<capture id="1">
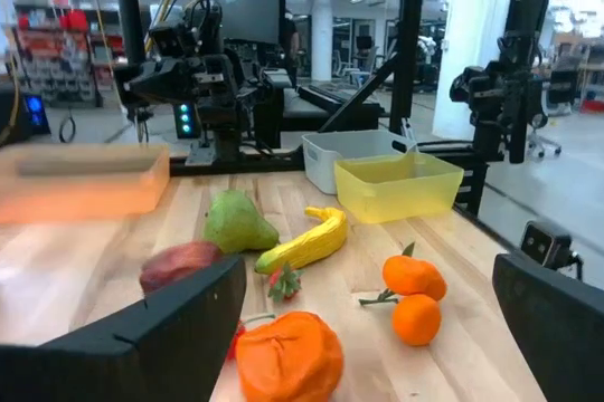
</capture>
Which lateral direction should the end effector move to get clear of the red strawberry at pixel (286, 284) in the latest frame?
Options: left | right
right
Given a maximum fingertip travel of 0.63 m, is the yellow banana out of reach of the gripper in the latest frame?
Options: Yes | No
No
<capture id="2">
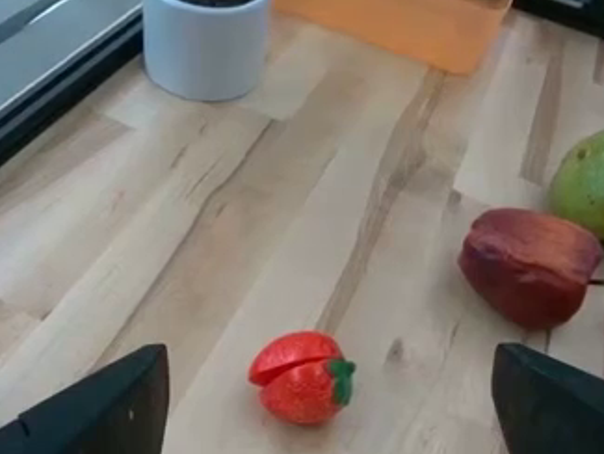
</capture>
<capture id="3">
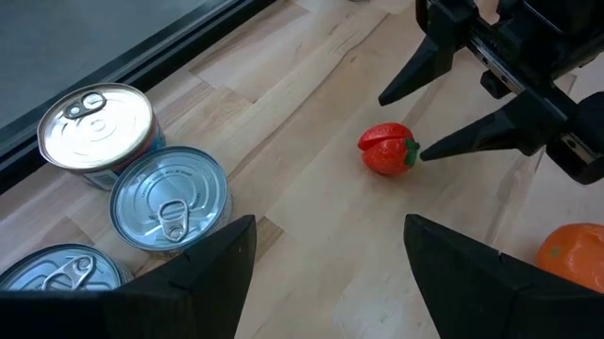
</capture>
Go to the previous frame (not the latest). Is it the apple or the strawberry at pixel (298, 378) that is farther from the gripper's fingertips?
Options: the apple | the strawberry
the apple
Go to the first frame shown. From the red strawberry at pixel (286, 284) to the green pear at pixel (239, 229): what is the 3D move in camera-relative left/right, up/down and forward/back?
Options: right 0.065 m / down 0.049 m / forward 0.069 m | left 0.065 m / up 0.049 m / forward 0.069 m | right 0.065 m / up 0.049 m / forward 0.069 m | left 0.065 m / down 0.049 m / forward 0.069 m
left 0.065 m / up 0.049 m / forward 0.069 m
